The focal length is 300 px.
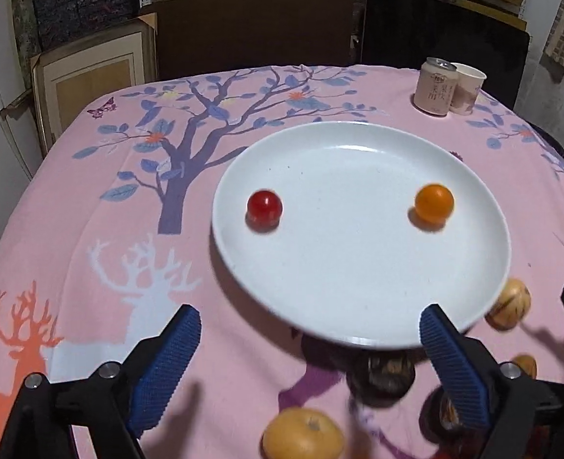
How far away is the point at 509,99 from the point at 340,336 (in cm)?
183.8

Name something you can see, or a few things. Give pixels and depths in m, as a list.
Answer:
- white plate (352, 279): 0.219 m
- small orange fruit (435, 201): 0.235 m
- drink can (435, 85): 0.395 m
- paper cup (465, 88): 0.404 m
- red cherry tomato (263, 206): 0.237 m

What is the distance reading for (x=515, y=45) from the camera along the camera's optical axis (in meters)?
0.999

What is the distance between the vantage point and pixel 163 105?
17.12 inches

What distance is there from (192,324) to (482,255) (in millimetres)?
232

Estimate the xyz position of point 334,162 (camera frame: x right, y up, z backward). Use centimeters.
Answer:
(5.5, 7.1, -31.2)

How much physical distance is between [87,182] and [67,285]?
150 mm

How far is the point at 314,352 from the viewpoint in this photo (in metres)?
0.187

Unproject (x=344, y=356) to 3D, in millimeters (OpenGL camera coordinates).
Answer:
(40, -85, -184)

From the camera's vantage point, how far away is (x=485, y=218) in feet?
0.769

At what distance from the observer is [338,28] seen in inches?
41.77

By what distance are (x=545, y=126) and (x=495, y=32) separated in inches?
23.60

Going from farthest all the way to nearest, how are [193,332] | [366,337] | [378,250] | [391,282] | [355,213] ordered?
[355,213] > [378,250] > [391,282] > [366,337] > [193,332]

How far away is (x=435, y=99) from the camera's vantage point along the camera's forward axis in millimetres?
410

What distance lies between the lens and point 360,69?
54.2 centimetres

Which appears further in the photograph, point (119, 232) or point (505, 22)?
point (505, 22)

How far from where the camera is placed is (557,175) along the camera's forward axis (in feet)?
1.045

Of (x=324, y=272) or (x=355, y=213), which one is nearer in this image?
(x=324, y=272)
